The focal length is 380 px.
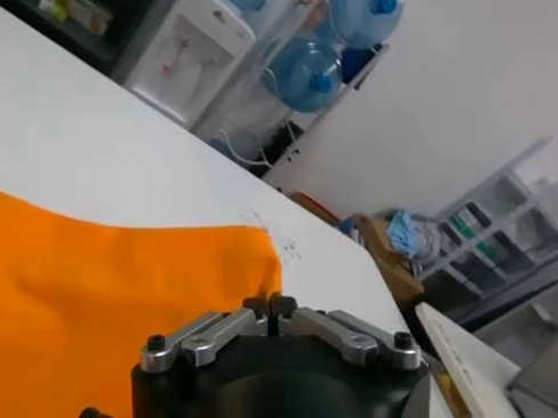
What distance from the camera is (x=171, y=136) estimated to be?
531 mm

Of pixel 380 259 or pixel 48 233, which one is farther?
pixel 380 259

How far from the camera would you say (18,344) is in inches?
8.02

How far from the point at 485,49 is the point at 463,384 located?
1.834 m

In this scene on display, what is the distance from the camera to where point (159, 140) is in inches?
19.84

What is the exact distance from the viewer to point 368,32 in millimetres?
1356

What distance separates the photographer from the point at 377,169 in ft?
7.338

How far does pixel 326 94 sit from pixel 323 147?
2.219 feet

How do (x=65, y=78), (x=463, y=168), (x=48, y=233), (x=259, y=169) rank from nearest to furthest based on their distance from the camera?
(x=48, y=233) → (x=65, y=78) → (x=259, y=169) → (x=463, y=168)

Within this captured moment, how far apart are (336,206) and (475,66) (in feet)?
3.316

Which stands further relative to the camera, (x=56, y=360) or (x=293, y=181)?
(x=293, y=181)

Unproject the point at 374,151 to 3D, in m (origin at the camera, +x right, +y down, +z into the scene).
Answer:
(0.528, -0.320, 2.155)

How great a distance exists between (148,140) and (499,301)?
266.6 cm

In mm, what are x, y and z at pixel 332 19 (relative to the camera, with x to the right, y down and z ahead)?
(190, -684, 1384)

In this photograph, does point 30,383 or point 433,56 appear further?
point 433,56

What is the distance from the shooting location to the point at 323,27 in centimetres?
145.9

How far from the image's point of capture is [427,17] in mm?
1762

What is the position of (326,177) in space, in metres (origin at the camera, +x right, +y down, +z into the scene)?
(0.270, -0.179, 2.205)

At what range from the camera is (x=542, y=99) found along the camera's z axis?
2.140 m

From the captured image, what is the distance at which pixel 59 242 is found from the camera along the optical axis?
27.3cm

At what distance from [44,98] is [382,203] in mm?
2207

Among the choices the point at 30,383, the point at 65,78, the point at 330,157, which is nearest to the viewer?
the point at 30,383

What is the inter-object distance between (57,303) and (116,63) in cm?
148.4
